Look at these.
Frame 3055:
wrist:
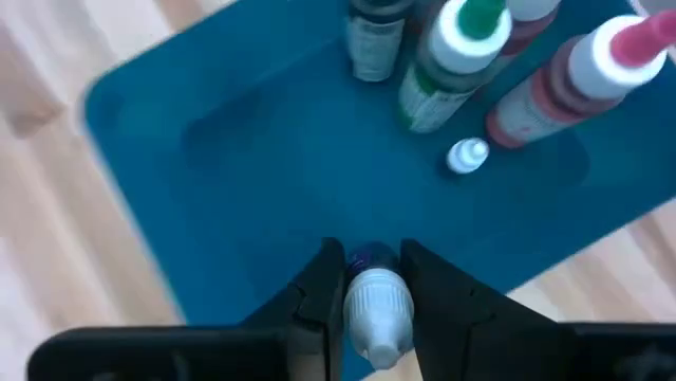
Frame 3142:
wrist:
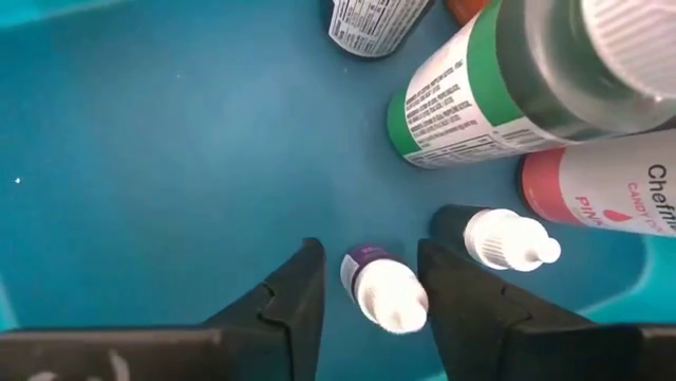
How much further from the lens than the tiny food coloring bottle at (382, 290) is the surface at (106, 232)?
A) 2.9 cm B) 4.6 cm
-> A
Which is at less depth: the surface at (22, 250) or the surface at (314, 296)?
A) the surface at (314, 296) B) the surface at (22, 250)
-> A
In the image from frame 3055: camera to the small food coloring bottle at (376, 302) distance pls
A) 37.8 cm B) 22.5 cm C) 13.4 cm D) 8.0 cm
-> D
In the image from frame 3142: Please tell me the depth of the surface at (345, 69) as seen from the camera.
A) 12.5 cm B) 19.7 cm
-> A
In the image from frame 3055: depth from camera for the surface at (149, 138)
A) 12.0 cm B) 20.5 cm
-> B
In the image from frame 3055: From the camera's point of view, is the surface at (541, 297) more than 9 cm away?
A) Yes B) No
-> A
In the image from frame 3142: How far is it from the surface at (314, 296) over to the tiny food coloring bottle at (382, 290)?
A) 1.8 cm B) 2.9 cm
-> A
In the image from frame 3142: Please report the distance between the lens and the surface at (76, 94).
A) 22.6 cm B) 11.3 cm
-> B
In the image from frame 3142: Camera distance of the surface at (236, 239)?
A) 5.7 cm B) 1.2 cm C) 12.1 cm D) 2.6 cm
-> C
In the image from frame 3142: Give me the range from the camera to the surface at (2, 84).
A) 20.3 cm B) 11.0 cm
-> B
